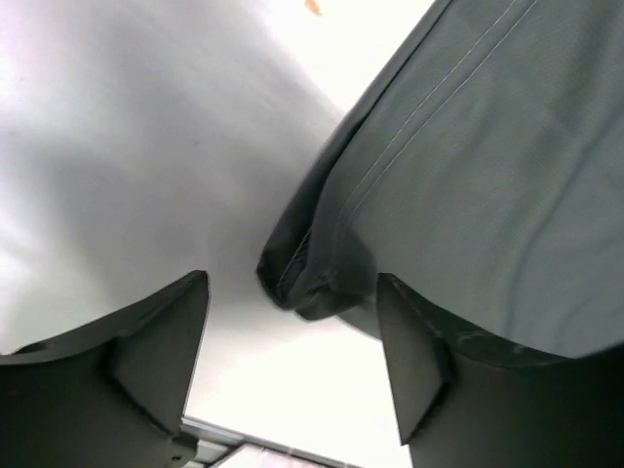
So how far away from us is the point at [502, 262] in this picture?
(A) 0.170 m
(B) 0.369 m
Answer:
(A) 0.170 m
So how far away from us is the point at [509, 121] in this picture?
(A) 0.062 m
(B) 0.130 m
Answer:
(B) 0.130 m
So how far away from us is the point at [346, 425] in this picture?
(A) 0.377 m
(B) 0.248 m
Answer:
(B) 0.248 m
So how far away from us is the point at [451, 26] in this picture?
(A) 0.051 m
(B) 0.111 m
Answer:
(B) 0.111 m
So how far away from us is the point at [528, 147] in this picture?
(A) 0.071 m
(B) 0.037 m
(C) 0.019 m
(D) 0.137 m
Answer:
(D) 0.137 m
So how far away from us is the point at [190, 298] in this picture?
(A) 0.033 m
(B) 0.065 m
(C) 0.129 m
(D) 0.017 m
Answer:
(C) 0.129 m
